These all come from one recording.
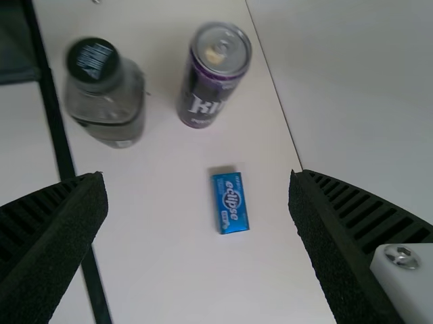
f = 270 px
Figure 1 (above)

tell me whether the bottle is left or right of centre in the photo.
left
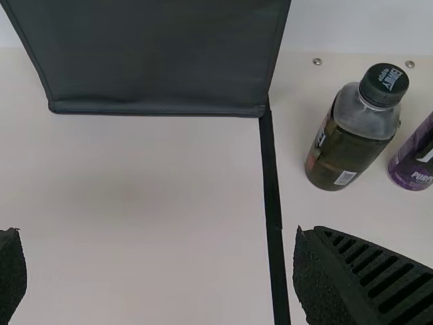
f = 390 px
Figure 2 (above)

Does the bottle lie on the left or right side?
right
